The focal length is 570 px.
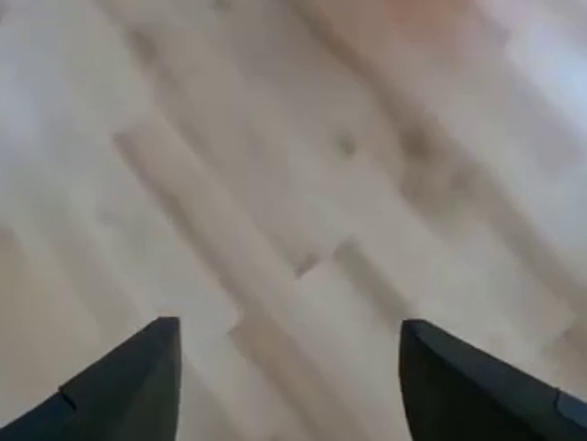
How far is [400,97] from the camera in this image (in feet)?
1.349

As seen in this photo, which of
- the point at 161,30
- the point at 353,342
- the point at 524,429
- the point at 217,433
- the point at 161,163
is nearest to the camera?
the point at 524,429

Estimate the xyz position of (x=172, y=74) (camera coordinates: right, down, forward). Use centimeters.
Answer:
(-8.7, -10.4, 40.5)

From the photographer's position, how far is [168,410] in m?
0.090

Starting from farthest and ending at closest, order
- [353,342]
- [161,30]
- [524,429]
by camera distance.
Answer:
[161,30], [353,342], [524,429]

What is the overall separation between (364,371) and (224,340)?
0.088 meters

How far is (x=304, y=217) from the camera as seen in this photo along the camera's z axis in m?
0.378

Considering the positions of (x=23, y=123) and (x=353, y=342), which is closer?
(x=353, y=342)

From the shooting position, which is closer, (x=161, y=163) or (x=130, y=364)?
(x=130, y=364)

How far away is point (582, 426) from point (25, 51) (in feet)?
1.416

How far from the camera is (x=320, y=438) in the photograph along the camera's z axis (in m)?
0.334

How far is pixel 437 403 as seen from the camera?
91 mm

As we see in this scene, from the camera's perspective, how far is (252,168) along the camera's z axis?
1.267ft

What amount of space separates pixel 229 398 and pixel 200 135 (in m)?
0.176

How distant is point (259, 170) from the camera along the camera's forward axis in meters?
0.386

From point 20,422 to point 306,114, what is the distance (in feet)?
1.166

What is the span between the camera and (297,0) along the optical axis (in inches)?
16.98

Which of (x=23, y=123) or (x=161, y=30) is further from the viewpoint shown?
(x=161, y=30)

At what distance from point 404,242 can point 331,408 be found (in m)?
0.116

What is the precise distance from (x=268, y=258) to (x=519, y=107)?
0.208 m

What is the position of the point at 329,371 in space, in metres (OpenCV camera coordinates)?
(0.022, 0.093, 0.347)

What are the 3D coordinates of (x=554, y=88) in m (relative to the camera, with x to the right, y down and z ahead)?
(0.184, -0.093, 0.421)

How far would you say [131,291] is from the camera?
354mm
